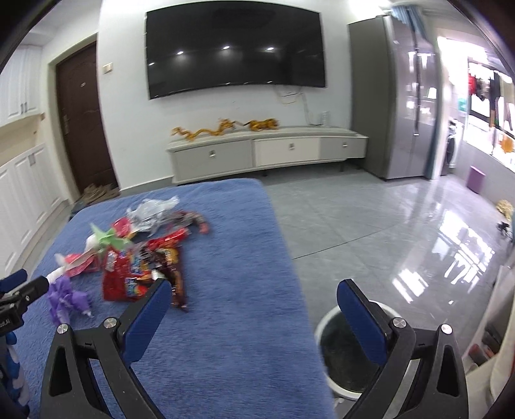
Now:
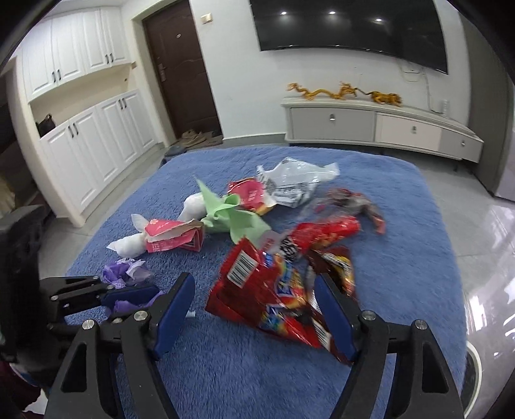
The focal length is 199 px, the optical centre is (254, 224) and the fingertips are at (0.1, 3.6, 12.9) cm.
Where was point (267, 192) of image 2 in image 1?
[134, 225]
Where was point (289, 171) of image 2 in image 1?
[147, 208]
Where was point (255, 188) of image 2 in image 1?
[125, 223]
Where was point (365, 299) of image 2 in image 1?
[194, 274]
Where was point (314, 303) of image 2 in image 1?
[155, 277]
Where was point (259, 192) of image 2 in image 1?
[128, 225]
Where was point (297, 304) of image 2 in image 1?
[146, 278]
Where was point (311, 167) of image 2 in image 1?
[158, 203]
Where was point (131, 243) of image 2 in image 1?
[57, 274]
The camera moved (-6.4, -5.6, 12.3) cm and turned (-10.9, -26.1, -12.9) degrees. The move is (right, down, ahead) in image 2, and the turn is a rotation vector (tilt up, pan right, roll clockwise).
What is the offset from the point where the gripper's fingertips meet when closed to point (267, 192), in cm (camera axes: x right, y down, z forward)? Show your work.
Match in image 1: (134, 225)
Lens distortion: too large to triangulate
Depth by eye: about 23.1 cm
Right of the camera = (x - centre x) * depth / focal length = (267 - 254) * 23.1 / 199 = 1.5 cm
Down from the camera = (y - centre y) * depth / focal length = (192 - 224) * 23.1 / 199 = -3.7 cm
From the fingertips = (right, down, depth) - fingertips = (1.5, -3.7, 23.1) - (0.1, 3.6, 12.9) = (1.4, -7.3, 10.2) cm
Would the fingertips close on that exact spot? no
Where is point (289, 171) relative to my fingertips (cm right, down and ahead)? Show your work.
Match in image 1: (147, 208)
Lens distortion: too large to triangulate
Depth by eye: about 24.0 cm
Right of the camera: about 4.4 cm
Down from the camera: about -6.6 cm
From the fingertips = (right, down, depth) - fingertips = (4.4, -6.6, 24.0) - (0.1, 3.6, 12.9) = (4.3, -10.2, 11.1) cm
Would the fingertips close on that exact spot? no
